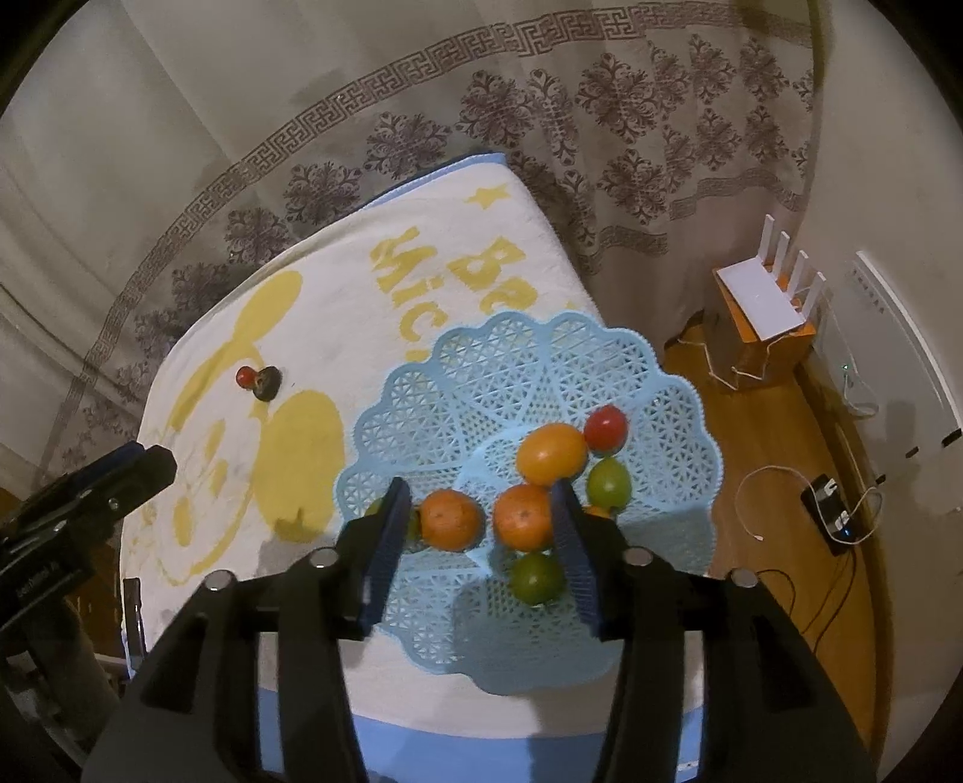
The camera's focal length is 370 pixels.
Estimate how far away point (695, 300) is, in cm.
86.4
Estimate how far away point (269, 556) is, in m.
0.28
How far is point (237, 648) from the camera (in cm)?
4.8
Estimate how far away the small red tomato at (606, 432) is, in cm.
21.6
